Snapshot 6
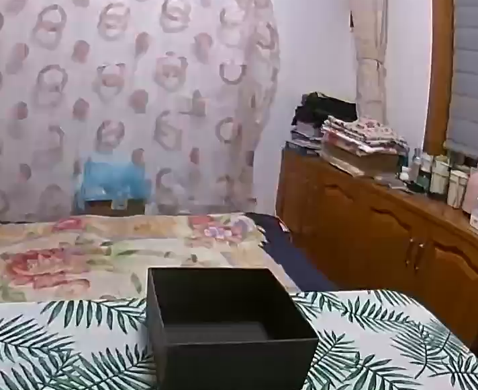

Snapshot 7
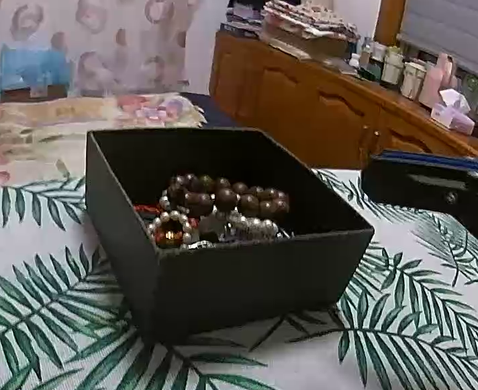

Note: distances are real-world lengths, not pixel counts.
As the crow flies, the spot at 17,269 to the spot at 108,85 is 1.98m.
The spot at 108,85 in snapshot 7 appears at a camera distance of 2.02m.
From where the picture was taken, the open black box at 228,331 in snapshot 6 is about 0.41m away.
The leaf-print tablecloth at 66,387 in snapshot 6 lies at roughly 0.28m from the camera.
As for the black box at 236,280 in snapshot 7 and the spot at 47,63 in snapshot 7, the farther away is the spot at 47,63 in snapshot 7.
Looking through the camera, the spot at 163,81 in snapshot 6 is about 2.15m away.
